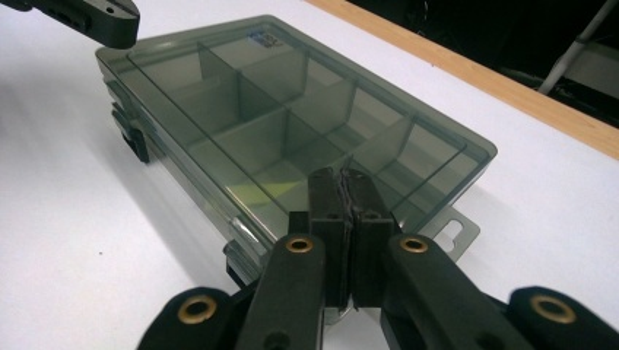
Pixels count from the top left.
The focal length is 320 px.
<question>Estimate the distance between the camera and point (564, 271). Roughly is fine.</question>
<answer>7 inches.</answer>
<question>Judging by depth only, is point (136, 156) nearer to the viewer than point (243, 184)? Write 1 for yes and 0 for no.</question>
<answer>0</answer>
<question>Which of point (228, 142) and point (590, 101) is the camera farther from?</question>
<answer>Point (590, 101).</answer>
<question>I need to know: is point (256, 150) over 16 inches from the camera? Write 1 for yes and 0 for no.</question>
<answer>0</answer>
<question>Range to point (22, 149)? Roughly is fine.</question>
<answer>8 inches.</answer>
